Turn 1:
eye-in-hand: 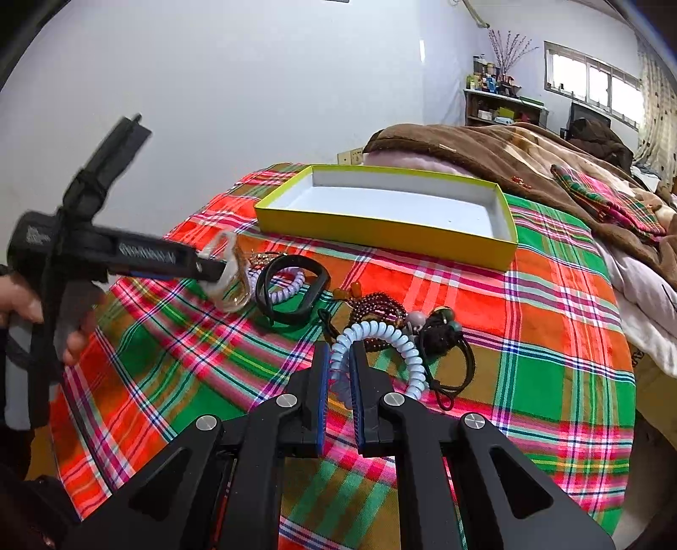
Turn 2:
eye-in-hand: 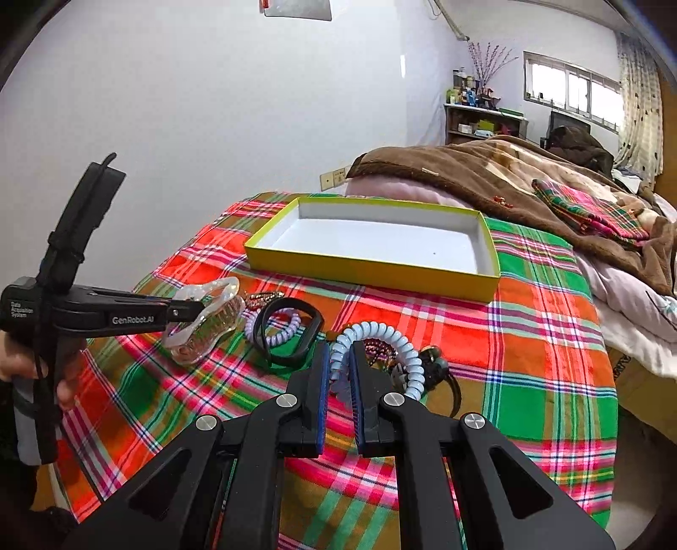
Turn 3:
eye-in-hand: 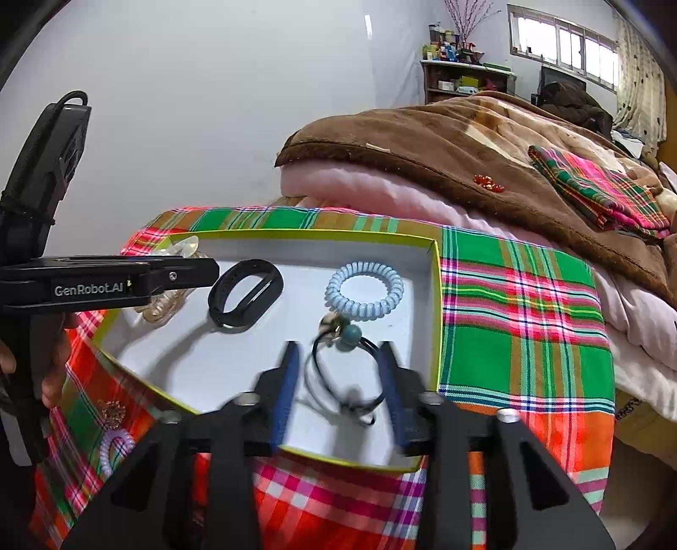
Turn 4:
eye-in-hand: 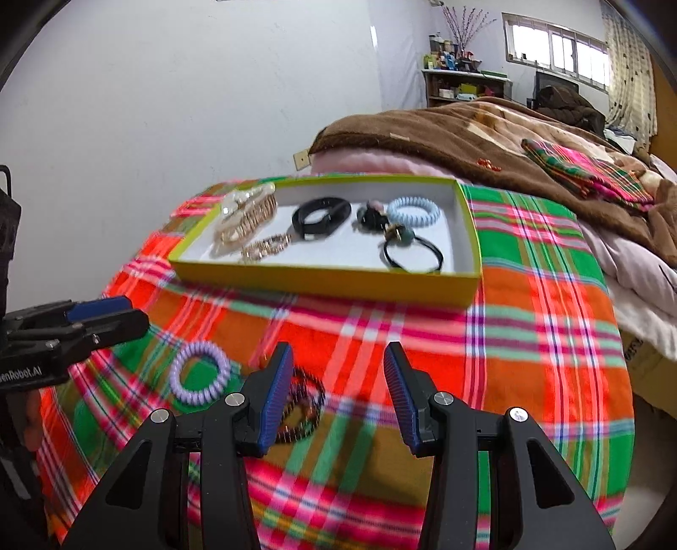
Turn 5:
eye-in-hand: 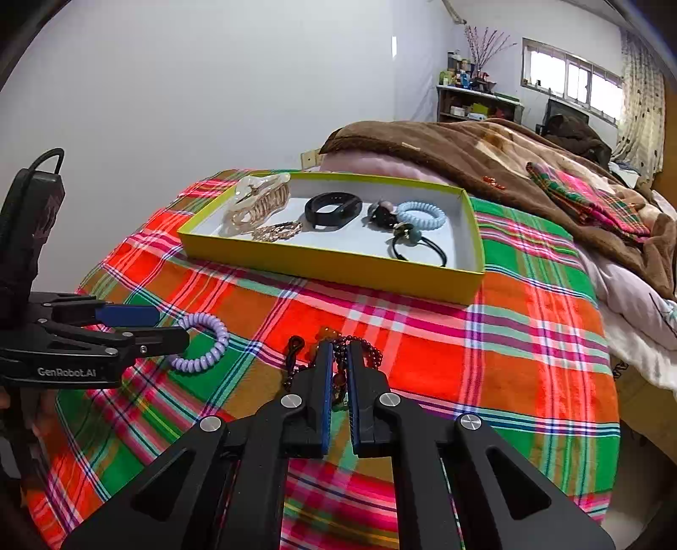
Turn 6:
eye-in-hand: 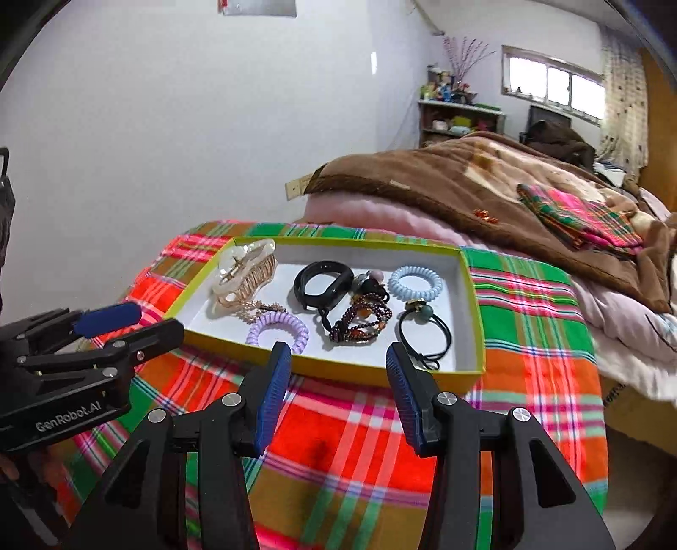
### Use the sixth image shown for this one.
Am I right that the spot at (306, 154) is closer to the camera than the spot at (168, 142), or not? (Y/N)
N

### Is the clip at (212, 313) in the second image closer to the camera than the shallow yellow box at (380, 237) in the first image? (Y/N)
Y

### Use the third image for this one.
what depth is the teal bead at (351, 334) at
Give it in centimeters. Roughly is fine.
16

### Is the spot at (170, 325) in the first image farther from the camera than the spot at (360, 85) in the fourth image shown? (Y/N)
N

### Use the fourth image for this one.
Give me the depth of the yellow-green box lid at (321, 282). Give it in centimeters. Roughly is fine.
19

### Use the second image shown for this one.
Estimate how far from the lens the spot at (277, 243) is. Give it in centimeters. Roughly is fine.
35

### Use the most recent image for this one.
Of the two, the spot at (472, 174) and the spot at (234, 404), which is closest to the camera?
spot at (234, 404)

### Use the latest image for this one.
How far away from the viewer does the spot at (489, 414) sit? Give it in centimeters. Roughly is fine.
7

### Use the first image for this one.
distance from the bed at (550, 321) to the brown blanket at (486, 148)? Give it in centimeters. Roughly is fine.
56

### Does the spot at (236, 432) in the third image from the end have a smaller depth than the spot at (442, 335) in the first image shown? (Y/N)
Y

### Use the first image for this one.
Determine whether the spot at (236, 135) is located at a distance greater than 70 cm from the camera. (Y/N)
Y

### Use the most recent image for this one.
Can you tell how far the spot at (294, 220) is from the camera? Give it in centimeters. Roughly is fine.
131

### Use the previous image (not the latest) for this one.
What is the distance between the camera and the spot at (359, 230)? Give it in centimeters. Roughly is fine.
25

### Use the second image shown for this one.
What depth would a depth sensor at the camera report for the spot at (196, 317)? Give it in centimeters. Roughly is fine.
20

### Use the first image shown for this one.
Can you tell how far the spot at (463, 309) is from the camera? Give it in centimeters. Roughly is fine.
19

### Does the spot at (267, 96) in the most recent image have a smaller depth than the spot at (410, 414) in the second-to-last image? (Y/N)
N

